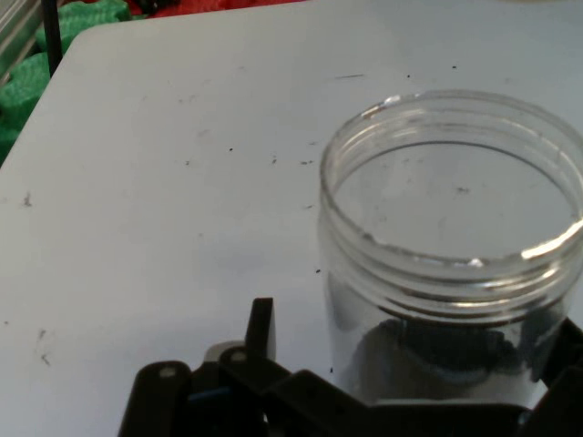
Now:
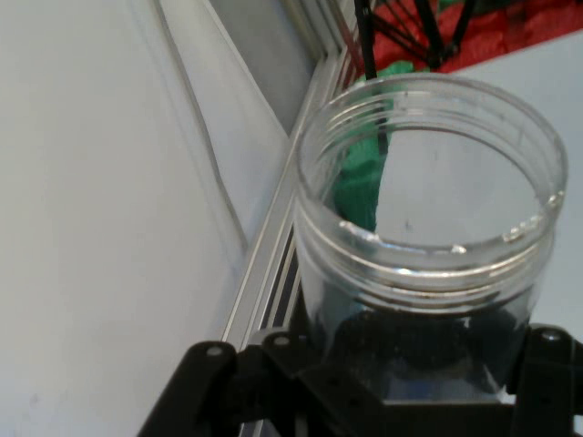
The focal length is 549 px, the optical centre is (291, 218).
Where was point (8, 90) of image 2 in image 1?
out of view
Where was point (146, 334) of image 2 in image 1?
out of view
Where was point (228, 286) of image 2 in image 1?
out of view
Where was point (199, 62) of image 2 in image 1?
out of view
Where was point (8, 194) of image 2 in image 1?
out of view
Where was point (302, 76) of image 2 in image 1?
out of view
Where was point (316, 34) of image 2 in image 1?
out of view
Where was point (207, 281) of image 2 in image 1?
out of view
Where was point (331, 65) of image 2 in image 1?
out of view
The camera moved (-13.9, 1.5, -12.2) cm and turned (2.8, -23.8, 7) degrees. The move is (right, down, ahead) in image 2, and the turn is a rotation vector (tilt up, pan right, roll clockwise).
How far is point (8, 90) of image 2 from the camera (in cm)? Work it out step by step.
Same point in image 1: out of view, so can't triangulate
Estimated depth: about 50.3 cm
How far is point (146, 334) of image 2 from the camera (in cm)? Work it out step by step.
Same point in image 1: out of view, so can't triangulate
Estimated depth: about 58.3 cm
